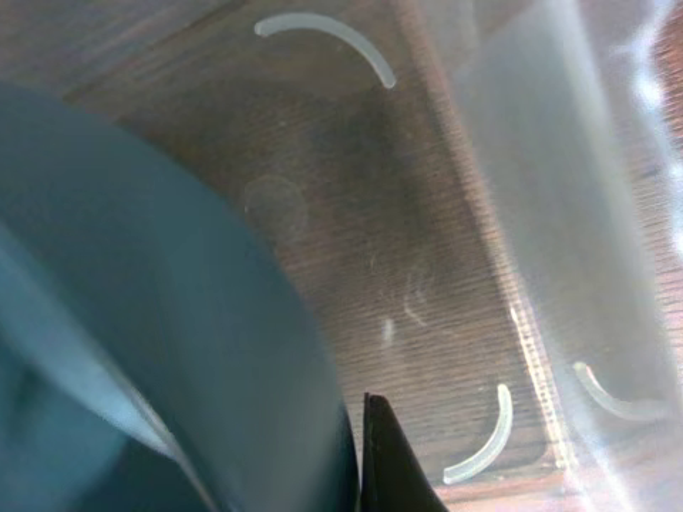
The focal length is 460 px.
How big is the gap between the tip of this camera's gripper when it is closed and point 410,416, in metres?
0.06

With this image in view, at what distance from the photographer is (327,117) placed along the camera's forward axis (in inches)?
4.97

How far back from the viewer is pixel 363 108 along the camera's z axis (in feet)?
0.41

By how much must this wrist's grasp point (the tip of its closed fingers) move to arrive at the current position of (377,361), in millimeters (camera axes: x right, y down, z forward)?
(13, -1, 50)

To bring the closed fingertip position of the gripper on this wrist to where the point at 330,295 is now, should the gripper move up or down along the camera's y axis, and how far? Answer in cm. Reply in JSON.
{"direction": "up", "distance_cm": 2.3}

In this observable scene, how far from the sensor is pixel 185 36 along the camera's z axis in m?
0.13

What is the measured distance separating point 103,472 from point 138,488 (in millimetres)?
12

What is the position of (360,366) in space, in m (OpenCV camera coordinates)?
(0.006, 0.035, 0.146)

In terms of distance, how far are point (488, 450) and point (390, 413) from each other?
81 millimetres

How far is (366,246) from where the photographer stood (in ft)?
0.44

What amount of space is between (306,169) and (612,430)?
11.9 centimetres

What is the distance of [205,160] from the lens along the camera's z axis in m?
0.14

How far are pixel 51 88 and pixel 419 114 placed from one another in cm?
11.0

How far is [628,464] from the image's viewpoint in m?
0.14

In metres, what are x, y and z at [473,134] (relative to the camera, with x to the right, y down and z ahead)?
(0.035, -0.032, 0.122)

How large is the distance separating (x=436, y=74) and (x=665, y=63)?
53 millimetres

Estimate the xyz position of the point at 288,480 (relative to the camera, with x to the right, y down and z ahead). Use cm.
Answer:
(-0.7, 3.0, 6.2)

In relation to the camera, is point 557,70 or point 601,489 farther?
point 601,489

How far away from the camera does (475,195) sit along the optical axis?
126mm

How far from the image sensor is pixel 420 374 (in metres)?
0.14

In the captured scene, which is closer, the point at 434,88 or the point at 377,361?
the point at 434,88

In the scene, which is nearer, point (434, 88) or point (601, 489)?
point (434, 88)

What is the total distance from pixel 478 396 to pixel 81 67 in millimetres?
155

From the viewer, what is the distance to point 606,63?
4.41 inches

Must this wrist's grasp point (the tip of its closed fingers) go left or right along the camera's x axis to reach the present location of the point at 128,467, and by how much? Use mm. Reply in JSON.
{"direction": "left", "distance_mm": 61}
